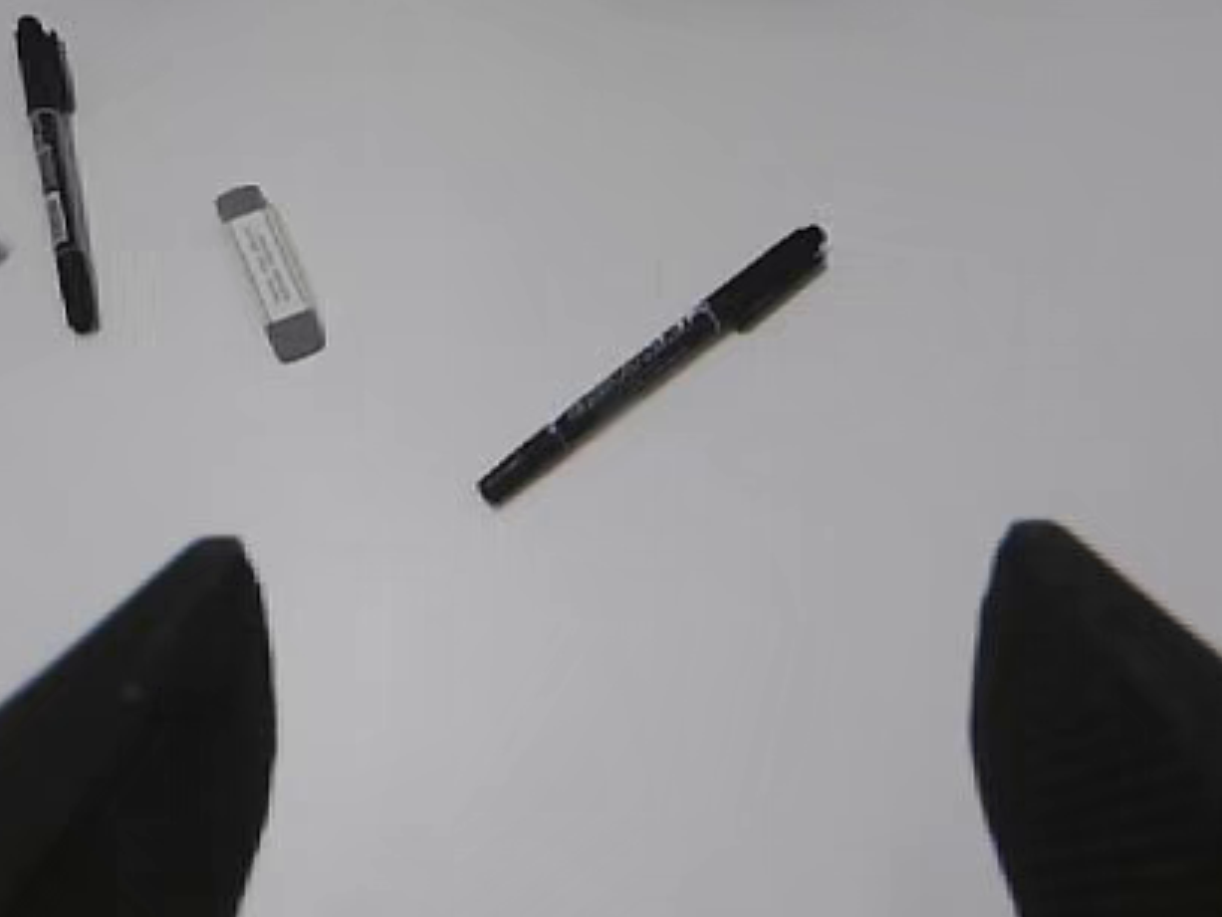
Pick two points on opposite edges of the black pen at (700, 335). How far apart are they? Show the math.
Actual size ≈ 13.4 cm
Endpoints: (490, 501), (825, 237)
Size in the image = √((825 − 490)² + (501 − 237)²) = 427 px
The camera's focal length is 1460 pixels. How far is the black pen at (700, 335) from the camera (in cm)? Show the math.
Depth = focal length × actual size ÷ size in the image = 1460 × 13.4 ÷ 427 = 45.8 cm
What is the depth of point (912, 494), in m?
0.420
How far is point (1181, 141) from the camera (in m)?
0.493
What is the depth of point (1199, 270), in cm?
46.3
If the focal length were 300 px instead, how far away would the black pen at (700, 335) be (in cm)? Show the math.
Depth = focal length × actual size ÷ size in the image = 300 × 13.4 ÷ 427 = 9.4 cm
